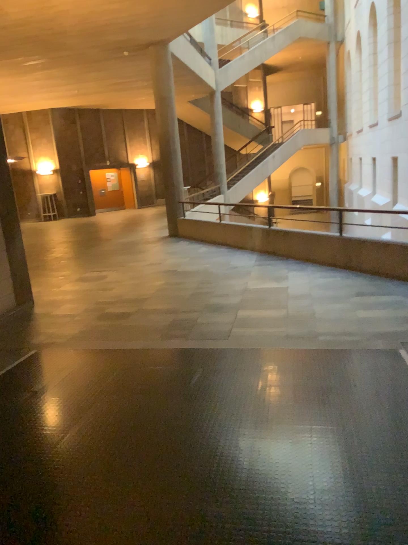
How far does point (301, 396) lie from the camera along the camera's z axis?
10.6ft

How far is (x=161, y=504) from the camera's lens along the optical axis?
7.26 ft

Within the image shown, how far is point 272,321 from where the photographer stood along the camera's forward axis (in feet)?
16.2

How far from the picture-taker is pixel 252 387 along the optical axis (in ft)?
11.3

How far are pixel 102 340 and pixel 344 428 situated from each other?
2828 millimetres

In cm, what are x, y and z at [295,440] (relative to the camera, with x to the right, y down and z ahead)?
(55, 104, 267)

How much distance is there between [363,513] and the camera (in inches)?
80.8

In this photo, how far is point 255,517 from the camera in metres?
2.07

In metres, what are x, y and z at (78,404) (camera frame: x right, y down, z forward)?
(-0.93, 1.03, 3.34)

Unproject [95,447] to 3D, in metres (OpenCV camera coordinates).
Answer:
(-0.66, 1.11, 2.75)

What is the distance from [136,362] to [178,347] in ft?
1.76

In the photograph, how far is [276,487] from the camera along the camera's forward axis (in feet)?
7.42

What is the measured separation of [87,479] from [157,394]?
1.04m

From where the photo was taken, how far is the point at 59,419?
3.13 m

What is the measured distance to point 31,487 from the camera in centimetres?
242

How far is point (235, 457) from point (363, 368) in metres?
1.61
